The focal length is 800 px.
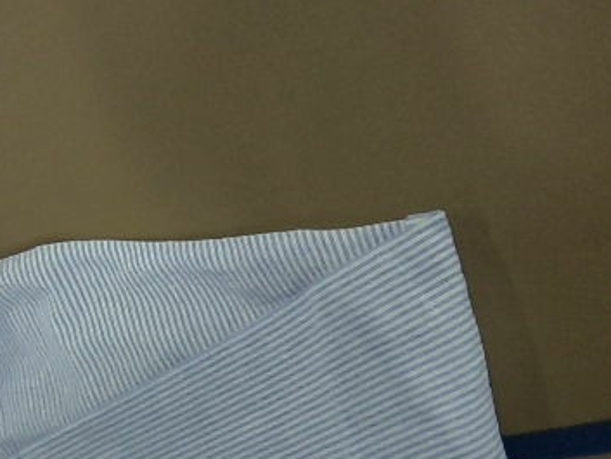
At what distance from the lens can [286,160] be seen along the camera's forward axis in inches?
9.97

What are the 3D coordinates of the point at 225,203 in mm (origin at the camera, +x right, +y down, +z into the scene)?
(-26, -9, 263)

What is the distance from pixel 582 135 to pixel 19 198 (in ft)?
0.636

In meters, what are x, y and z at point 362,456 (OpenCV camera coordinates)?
(0.018, 0.072, 0.251)

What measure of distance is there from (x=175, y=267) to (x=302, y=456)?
0.249 feet

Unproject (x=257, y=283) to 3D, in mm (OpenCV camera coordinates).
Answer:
(-16, 17, 258)

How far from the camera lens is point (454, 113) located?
0.767 ft

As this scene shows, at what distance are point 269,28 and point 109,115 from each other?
0.065 meters

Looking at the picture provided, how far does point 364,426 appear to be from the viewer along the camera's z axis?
248 millimetres

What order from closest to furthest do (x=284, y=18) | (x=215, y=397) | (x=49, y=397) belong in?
1. (x=284, y=18)
2. (x=215, y=397)
3. (x=49, y=397)

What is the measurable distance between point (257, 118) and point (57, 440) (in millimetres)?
145

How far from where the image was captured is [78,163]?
0.282 m

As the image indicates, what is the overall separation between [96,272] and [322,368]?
0.091 meters

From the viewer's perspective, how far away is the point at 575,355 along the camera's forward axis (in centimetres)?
23.1

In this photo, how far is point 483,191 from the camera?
23.4 centimetres

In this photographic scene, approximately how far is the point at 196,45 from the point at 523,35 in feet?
0.327

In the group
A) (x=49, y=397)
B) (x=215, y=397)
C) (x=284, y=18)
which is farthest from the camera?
(x=49, y=397)

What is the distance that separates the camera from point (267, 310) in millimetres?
260

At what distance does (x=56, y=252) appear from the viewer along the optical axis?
28.6 cm

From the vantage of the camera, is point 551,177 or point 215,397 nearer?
point 551,177

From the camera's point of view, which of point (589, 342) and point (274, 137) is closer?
point (589, 342)

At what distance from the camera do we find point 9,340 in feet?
0.990

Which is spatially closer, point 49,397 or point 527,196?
point 527,196
